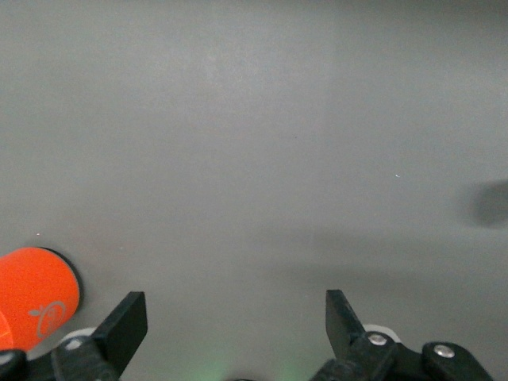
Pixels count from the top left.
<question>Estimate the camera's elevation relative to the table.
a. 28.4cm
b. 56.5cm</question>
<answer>b</answer>
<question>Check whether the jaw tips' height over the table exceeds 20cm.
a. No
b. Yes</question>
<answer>b</answer>
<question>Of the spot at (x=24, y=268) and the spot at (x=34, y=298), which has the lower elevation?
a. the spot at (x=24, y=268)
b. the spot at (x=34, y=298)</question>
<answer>a</answer>
